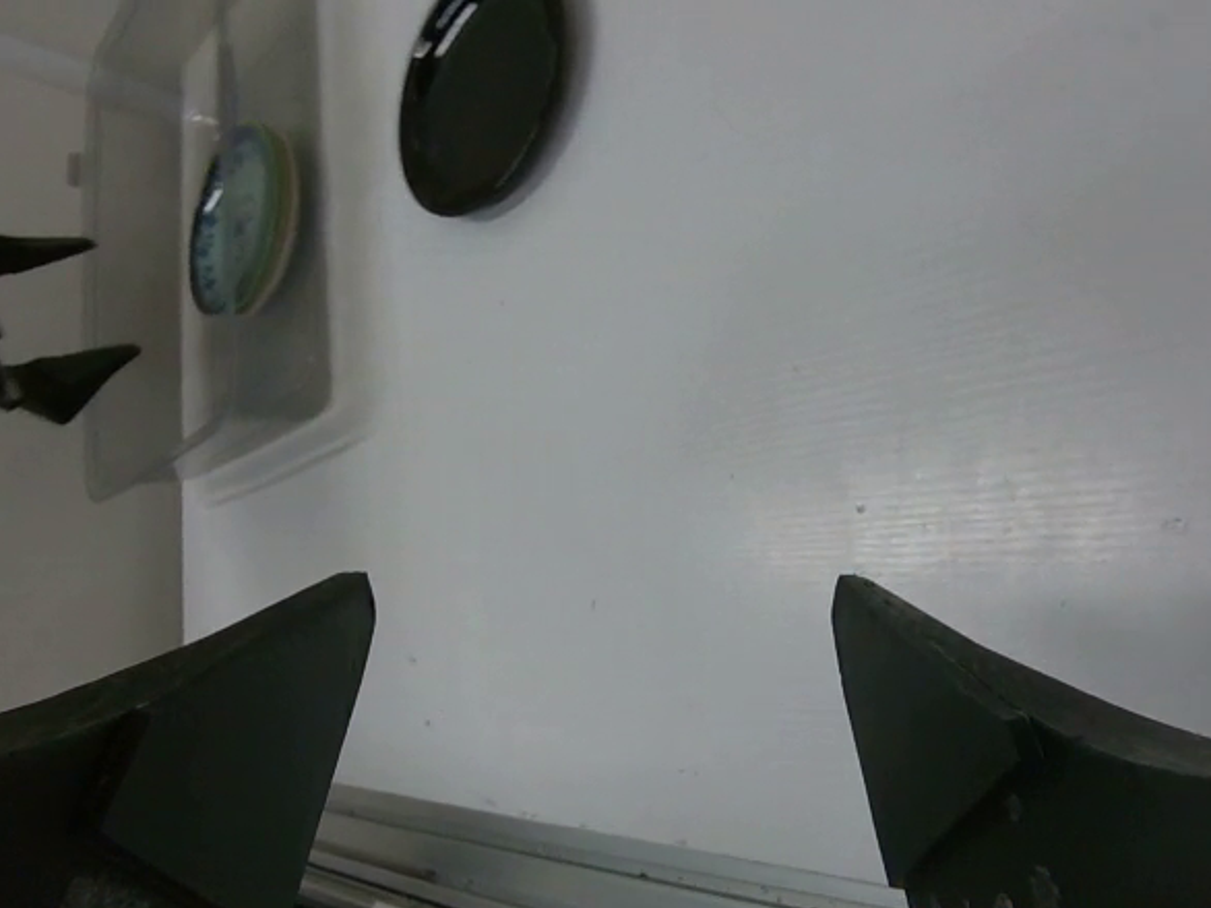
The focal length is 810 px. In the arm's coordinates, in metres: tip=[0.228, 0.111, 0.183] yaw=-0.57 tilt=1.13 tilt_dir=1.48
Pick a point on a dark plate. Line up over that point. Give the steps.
Dark plate: at (484, 81)
Going straight down, the gripper lands at: (973, 571)
Error right in the picture ≈ -0.265 m
Error up in the picture ≈ 0.272 m
Picture right, in the arm's axes = (cos(yaw), sin(yaw)) = (cos(-0.57), sin(-0.57)) = (0.842, -0.540)
Picture up, in the arm's axes = (-sin(yaw), cos(yaw)) = (0.540, 0.842)
Move = error right * picture right + error up * picture up = -0.265 * (0.842, -0.540) + 0.272 * (0.540, 0.842) = (-0.076, 0.372) m
Target = tip + move = (0.228, 0.111) + (-0.076, 0.372) = (0.152, 0.483) m
Length of the move = sqrt((-0.076)^2 + 0.372^2) = 0.380 m
Already lined up (within 0.02 m)? 0.380 >= 0.02, so no
